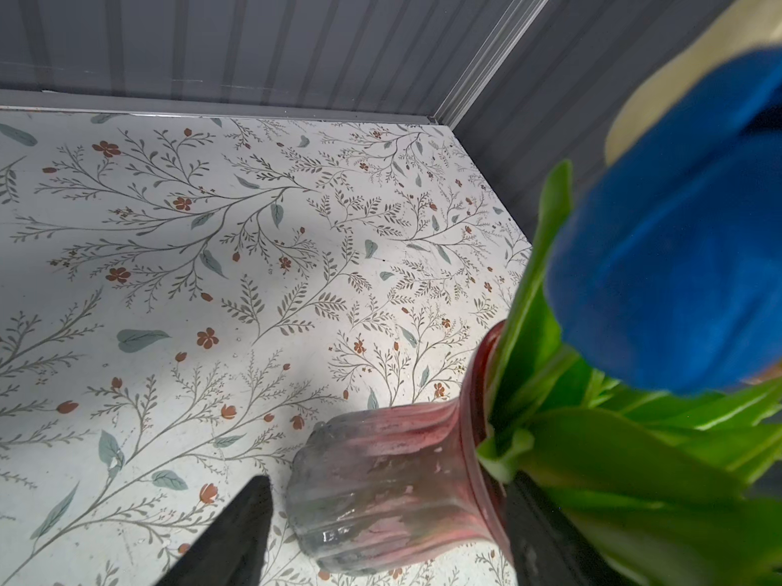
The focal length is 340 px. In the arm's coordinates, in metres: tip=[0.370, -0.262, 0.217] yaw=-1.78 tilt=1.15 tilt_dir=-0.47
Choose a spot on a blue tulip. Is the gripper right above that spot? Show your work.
Blue tulip: pixel (722, 251)
Going straight down, the gripper lands at: (247, 529)
Offset right in the image: about -0.005 m, ignoring height (the point only appears right of the landing spot because of the viewpoint)
Offset up in the image: about 0.012 m
Image right, in the arm's axes = (cos(yaw), sin(yaw)) = (cos(-1.78), sin(-1.78)) = (-0.208, -0.978)
Image up, in the arm's axes = (-sin(yaw), cos(yaw)) = (0.978, -0.208)
Move = offset right * image right + offset up * image up = -0.005 * (-0.208, -0.978) + 0.012 * (0.978, -0.208) = (0.013, 0.002) m
Target = tip + move = (0.370, -0.262) + (0.013, 0.002) = (0.383, -0.260) m
Distance to move = sqrt(0.013^2 + 0.002^2) = 0.013 m
Lined up (within 0.02 m)? 0.013 < 0.02, so yes
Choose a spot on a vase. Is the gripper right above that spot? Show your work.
Vase: pixel (392, 491)
Going straight down, the gripper lands at: (247, 529)
Offset right in the image: about 0.044 m
Offset up in the image: about 0.010 m
Image right, in the arm's axes = (cos(yaw), sin(yaw)) = (cos(-1.78), sin(-1.78)) = (-0.208, -0.978)
Image up, in the arm's axes = (-sin(yaw), cos(yaw)) = (0.978, -0.208)
Move = offset right * image right + offset up * image up = 0.044 * (-0.208, -0.978) + 0.010 * (0.978, -0.208) = (0.001, -0.045) m
Target = tip + move = (0.370, -0.262) + (0.001, -0.045) = (0.371, -0.307) m
Distance to move = sqrt(0.001^2 + (-0.045)^2) = 0.045 m
Lined up (within 0.02 m)? 0.045 >= 0.02, so no
